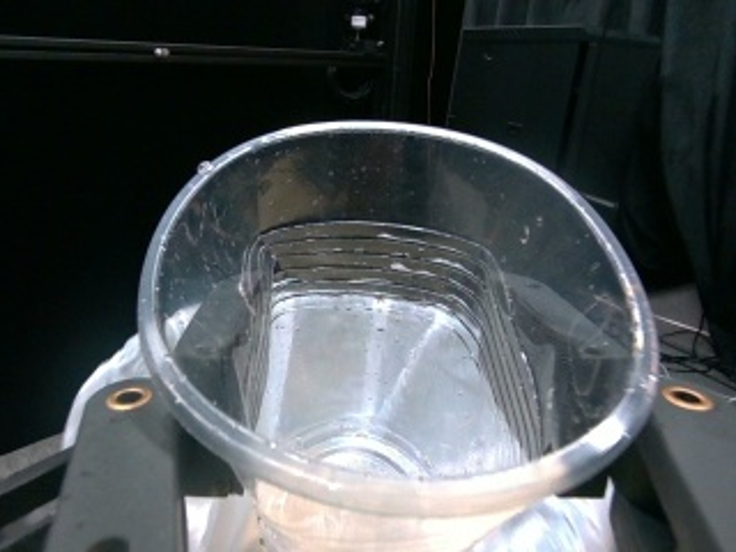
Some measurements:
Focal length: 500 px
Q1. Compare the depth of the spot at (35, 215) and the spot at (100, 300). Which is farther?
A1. The spot at (100, 300)

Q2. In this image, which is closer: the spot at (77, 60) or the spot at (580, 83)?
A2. The spot at (77, 60)

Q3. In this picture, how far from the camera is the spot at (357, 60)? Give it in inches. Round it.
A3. Approx. 51 in

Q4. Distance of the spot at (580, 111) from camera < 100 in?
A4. Yep

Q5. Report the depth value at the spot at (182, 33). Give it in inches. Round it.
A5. Approx. 39 in

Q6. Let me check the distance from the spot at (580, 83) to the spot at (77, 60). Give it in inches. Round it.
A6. Approx. 52 in

